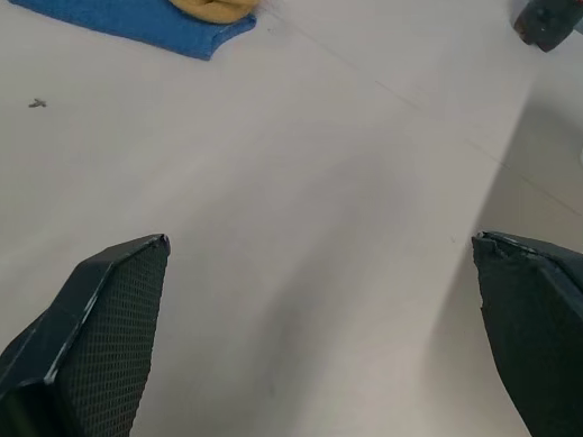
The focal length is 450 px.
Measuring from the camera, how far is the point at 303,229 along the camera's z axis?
254mm

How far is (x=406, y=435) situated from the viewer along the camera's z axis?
20.4 cm

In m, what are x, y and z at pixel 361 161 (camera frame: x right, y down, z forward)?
(0.048, -0.040, 0.307)

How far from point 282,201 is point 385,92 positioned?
0.539 ft

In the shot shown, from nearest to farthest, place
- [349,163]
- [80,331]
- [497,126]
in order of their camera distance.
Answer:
[80,331]
[349,163]
[497,126]

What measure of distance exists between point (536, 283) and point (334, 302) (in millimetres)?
163

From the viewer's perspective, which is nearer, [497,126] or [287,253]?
[287,253]

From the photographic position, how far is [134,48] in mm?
291

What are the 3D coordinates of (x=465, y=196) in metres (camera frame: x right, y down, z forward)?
(0.127, -0.017, 0.325)

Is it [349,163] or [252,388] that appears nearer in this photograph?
[252,388]

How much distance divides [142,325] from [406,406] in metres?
0.168

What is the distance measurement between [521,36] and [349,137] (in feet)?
1.166

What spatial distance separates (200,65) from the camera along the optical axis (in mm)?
303

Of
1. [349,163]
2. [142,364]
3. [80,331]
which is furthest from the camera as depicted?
[349,163]

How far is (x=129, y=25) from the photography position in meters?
0.293

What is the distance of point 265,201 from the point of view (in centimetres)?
25.6

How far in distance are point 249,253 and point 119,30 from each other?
7.10 inches

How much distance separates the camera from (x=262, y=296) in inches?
8.65

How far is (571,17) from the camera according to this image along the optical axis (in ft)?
1.616

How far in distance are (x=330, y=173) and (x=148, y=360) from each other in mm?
216

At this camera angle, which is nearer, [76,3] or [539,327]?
[539,327]

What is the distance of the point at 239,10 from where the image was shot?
1.063ft

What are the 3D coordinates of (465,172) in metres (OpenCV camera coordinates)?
(0.133, -0.035, 0.341)
